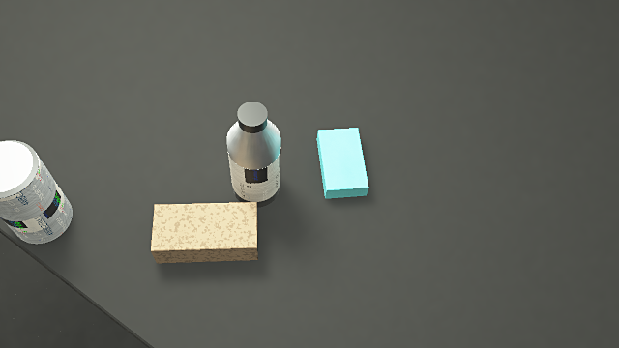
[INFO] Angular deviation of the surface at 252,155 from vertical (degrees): 28°
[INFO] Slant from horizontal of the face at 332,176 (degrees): 0°
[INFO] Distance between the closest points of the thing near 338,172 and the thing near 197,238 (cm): 8.5 cm
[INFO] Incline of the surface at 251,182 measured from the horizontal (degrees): 90°
